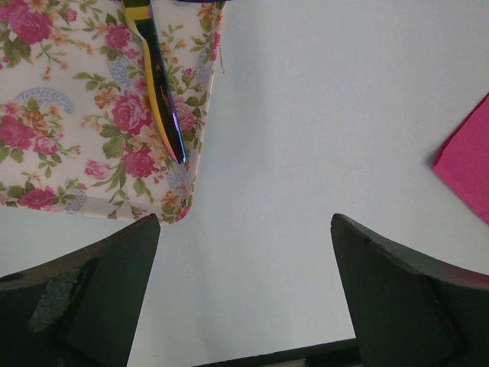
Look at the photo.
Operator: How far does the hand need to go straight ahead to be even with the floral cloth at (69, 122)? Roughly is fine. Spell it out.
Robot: ten centimetres
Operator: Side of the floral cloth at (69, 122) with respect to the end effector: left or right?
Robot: left
